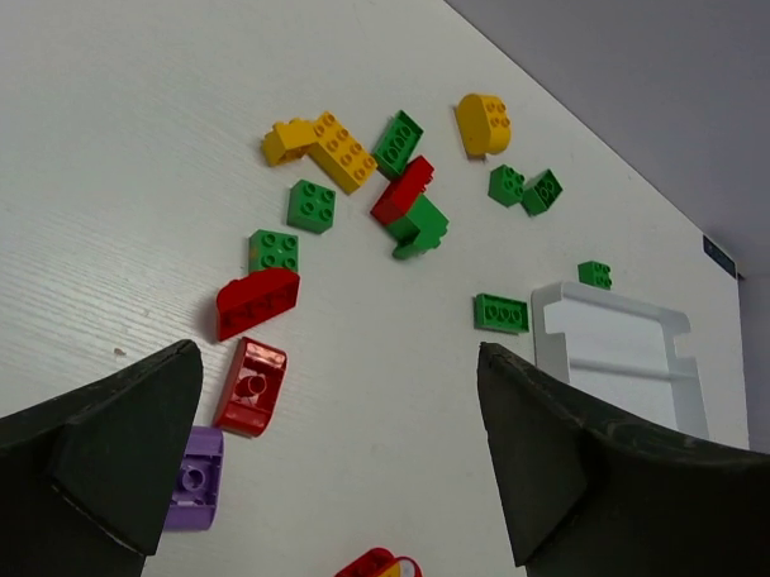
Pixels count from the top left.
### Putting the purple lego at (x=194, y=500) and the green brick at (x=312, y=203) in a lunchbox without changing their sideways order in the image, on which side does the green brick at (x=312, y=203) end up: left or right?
right

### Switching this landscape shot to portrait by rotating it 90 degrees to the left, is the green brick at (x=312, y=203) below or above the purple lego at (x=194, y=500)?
above

